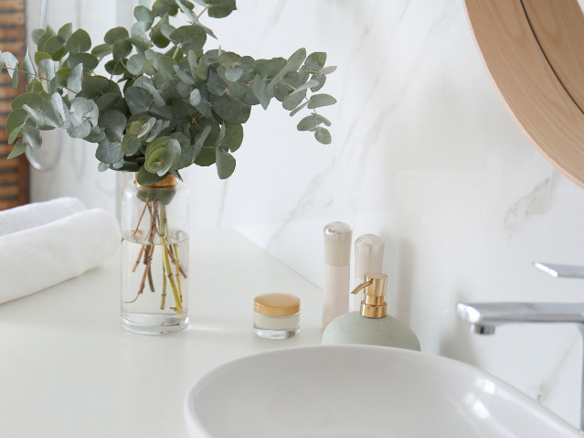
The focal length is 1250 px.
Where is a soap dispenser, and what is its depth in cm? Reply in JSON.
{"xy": [371, 321], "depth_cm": 145.9}
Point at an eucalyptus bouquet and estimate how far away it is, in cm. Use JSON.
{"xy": [160, 91], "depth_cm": 152.8}
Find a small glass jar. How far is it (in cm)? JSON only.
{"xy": [276, 315], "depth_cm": 155.7}
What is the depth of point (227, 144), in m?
1.567
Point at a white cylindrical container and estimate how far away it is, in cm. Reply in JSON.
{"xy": [336, 271], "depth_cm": 159.5}
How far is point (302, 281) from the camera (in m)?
1.807
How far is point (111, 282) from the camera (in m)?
1.768
